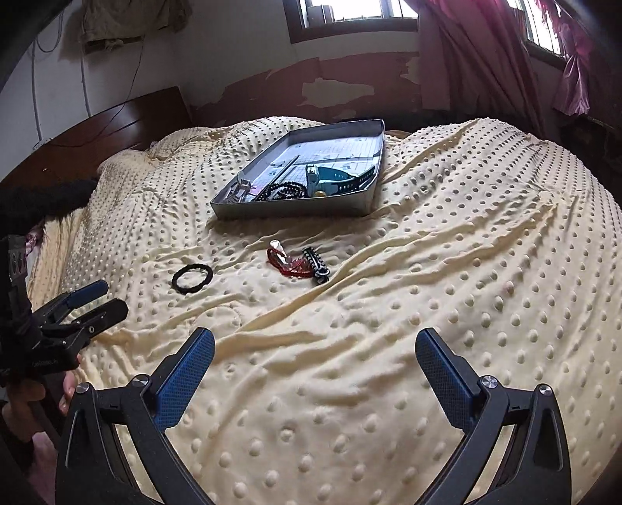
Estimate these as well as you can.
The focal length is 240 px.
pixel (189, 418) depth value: 12.3 cm
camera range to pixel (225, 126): 132.7 cm
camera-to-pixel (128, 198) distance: 42.0 cm
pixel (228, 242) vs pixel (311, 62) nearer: Pixel (228, 242)
